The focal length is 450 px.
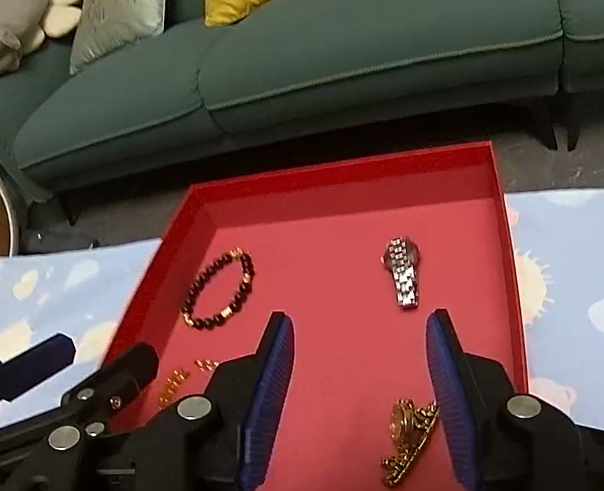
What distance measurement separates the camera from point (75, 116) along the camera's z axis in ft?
3.289

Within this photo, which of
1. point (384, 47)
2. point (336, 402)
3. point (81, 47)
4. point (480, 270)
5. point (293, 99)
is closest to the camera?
point (336, 402)

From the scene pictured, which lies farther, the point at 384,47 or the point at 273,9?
the point at 273,9

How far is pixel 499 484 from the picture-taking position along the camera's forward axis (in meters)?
0.064

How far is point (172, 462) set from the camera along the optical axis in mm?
69

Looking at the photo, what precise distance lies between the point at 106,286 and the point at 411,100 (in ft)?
2.022

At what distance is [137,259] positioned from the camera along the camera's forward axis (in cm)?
40.7

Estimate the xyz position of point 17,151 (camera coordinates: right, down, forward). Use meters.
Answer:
(-0.845, -0.249, 1.109)

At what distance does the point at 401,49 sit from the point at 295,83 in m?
0.200

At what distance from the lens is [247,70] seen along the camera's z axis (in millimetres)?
811

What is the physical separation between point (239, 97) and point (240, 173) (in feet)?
1.327

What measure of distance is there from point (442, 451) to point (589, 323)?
10.7 cm

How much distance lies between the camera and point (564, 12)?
1.942 feet

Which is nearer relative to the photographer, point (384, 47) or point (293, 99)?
point (384, 47)

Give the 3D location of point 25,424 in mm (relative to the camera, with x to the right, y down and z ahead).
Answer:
(-96, 62, 125)

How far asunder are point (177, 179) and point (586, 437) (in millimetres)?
1354

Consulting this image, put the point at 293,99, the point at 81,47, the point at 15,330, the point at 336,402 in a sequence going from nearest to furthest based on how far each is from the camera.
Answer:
the point at 336,402, the point at 15,330, the point at 293,99, the point at 81,47

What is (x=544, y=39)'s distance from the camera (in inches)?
24.48

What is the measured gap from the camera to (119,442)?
82 millimetres

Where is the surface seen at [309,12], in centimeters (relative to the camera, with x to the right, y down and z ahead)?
(0.6, -46.7, 82.2)

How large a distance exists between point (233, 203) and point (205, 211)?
0.029 m

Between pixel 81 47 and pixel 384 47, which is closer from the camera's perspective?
pixel 384 47

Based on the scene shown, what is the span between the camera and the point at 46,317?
39.7 cm
